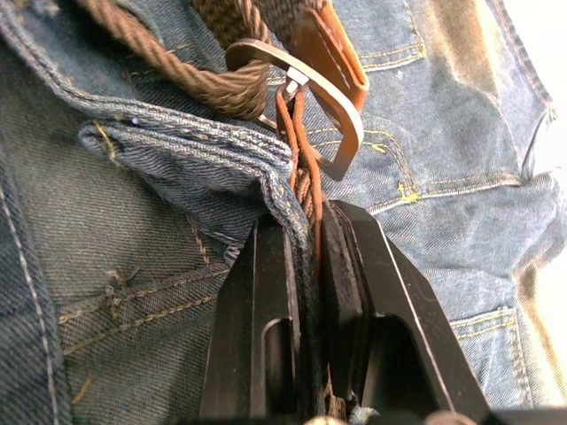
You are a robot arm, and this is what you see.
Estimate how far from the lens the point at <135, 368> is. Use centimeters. 9.0
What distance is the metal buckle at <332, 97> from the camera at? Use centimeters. 9.7
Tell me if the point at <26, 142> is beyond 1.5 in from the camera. yes
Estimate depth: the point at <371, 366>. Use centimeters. 6.4
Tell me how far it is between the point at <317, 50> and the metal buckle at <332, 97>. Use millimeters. 17
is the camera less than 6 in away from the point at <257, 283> yes
